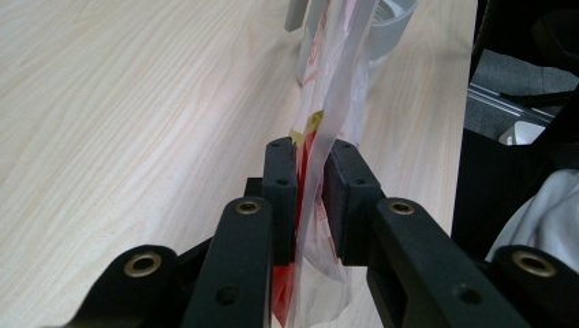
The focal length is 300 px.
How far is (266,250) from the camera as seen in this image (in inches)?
2.42

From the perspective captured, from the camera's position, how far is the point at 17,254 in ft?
0.672

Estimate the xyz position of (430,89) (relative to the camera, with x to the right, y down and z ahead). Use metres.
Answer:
(0.165, -0.085, 0.340)

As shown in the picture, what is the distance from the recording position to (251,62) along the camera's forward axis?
323 millimetres

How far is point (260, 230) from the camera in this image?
0.068m

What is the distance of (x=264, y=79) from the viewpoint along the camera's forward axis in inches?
12.32

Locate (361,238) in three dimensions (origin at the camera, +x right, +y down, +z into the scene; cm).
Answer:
(2.1, 2.1, 8.4)

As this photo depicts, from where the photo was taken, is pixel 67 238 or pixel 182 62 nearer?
pixel 67 238

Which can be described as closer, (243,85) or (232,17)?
(243,85)

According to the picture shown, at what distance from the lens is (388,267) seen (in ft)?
0.236

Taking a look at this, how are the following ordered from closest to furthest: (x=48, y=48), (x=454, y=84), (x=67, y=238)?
1. (x=67, y=238)
2. (x=48, y=48)
3. (x=454, y=84)

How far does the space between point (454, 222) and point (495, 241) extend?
45 mm

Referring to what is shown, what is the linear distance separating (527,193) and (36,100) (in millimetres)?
534

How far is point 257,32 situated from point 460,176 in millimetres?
308

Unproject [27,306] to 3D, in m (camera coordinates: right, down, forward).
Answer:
(-0.169, 0.093, 0.192)

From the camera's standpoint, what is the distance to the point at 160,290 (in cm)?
5.3

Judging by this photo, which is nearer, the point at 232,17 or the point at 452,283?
the point at 452,283

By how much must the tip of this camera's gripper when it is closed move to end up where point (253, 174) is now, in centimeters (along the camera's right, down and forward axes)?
(-4.1, 0.3, 14.5)

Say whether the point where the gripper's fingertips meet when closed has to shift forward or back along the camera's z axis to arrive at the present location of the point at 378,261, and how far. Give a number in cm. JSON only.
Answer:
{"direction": "back", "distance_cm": 3.7}

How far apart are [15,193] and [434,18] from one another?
1.663 feet

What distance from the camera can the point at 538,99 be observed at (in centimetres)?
120.4

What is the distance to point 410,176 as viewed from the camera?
10.97 inches

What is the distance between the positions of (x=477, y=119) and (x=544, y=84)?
1.583 ft

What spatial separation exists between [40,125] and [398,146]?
327mm

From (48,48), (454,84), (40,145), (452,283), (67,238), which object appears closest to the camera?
(452,283)

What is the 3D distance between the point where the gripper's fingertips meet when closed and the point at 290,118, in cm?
18.8

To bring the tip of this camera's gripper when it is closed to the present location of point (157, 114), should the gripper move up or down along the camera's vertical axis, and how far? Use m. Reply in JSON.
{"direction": "up", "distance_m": 0.053}
